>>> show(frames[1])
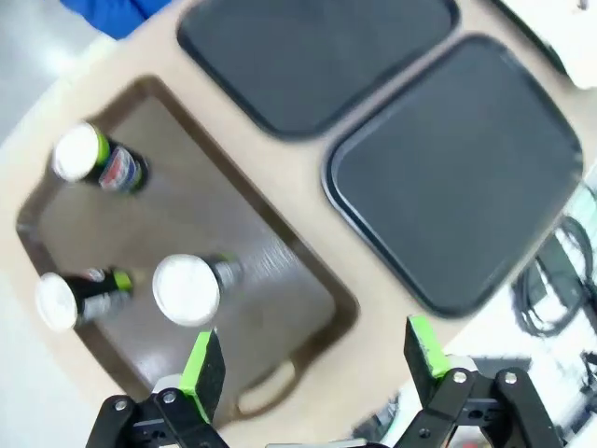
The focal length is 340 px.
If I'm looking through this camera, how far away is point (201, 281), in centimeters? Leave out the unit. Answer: 24.3
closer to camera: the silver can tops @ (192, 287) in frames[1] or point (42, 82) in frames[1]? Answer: silver can tops @ (192, 287) in frames[1]
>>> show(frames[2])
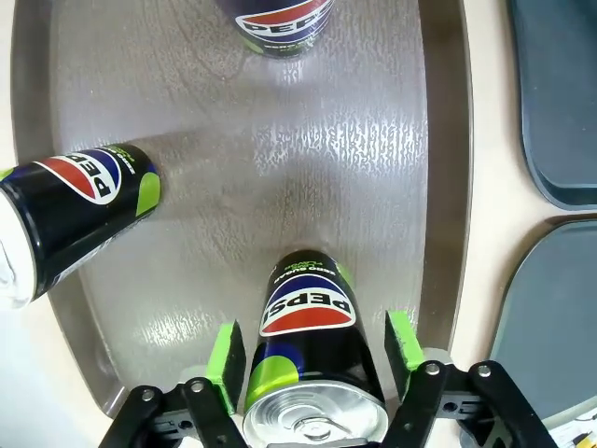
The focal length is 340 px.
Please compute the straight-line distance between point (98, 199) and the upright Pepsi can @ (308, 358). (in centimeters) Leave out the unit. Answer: 10.8
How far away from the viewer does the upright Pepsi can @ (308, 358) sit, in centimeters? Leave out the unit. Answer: 11.2
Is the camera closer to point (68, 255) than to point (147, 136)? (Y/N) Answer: Y
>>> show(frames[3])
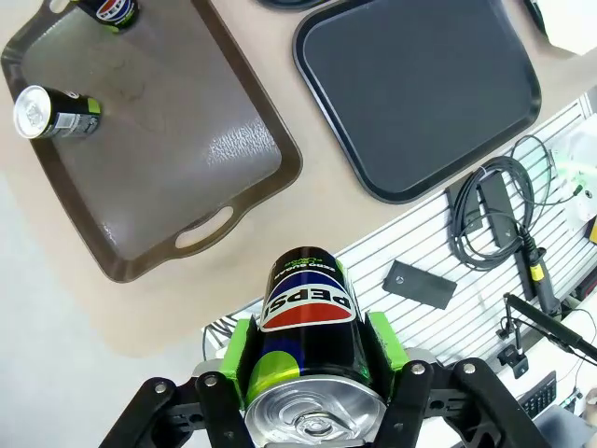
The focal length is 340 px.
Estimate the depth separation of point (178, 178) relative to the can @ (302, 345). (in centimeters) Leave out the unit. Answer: 26.6
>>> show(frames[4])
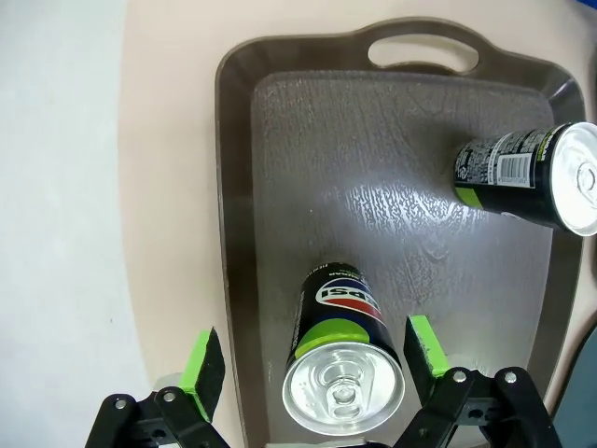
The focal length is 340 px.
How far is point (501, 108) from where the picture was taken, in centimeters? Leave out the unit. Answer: 21.6
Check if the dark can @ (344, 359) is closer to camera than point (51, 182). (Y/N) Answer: Y
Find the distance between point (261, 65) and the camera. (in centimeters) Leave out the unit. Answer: 21.1
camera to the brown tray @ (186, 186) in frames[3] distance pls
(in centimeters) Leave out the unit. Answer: 38.8
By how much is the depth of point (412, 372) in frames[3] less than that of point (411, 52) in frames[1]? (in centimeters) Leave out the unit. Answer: 26.9
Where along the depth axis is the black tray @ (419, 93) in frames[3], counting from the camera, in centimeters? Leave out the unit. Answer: 39.5
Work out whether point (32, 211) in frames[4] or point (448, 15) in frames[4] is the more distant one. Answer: point (32, 211) in frames[4]
